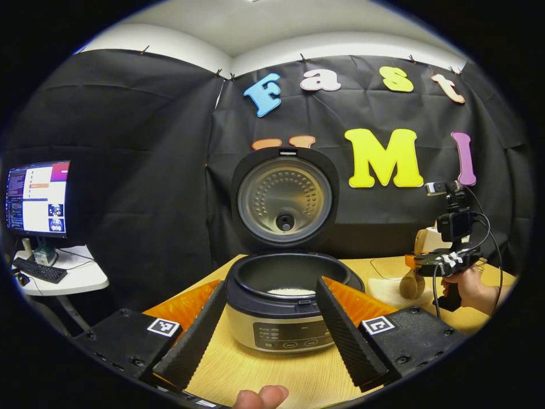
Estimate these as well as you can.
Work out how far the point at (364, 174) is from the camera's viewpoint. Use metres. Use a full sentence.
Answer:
Looking through the camera, the point at (364, 174) is about 0.671 metres away.
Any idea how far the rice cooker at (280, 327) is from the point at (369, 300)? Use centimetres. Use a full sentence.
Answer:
The distance of the rice cooker at (280, 327) from the point at (369, 300) is about 13.3 centimetres.
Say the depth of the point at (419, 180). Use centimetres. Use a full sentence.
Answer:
The point at (419, 180) lies at roughly 55.5 centimetres from the camera.
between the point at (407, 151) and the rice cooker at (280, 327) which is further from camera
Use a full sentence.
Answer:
Depth comparison of the point at (407, 151) and the rice cooker at (280, 327): the farther is the point at (407, 151).
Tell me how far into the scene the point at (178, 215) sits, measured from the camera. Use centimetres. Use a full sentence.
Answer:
In this image, the depth of the point at (178, 215) is roughly 83.8 centimetres.
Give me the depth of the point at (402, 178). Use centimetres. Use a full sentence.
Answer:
The camera is separated from the point at (402, 178) by 59.4 centimetres.
